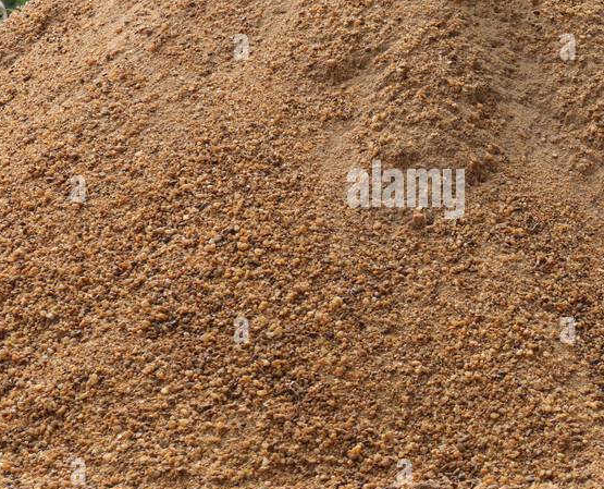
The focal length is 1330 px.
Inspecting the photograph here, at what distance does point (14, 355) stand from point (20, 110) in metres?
1.16

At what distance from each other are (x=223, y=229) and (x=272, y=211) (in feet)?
0.48

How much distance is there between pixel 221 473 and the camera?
10.6ft

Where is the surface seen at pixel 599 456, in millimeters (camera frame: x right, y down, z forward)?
(716, 513, 3170)

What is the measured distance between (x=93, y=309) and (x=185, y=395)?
1.43ft

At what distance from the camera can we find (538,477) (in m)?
3.14

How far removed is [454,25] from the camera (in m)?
4.05

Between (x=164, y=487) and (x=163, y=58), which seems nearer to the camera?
(x=164, y=487)

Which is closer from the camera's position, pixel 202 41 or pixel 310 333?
pixel 310 333

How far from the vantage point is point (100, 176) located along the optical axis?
4.06m

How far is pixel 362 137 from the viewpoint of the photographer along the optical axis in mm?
3845

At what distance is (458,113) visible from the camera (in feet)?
12.7

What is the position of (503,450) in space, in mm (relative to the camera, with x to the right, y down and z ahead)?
(490, 501, 3217)

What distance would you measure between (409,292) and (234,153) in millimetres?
741

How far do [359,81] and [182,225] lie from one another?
71cm

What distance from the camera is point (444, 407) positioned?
3.33m

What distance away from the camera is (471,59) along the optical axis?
13.1ft

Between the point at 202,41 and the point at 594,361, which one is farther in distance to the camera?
the point at 202,41

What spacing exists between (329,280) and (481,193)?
0.52 metres

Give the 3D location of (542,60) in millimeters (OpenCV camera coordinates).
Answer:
(742, -568, 4066)

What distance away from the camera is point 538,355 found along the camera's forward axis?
134 inches
